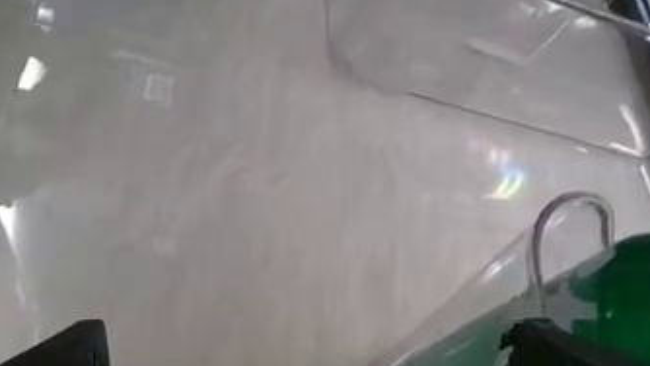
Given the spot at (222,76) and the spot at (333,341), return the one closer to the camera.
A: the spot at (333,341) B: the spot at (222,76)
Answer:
A
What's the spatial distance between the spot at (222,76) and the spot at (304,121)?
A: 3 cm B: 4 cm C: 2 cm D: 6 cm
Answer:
B
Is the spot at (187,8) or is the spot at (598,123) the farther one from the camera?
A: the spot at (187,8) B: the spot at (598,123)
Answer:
B
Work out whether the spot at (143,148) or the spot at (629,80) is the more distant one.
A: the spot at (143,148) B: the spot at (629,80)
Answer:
B
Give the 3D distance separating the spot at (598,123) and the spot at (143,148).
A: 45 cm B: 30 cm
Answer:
B
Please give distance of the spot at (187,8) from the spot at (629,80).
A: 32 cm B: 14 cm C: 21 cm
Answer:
A
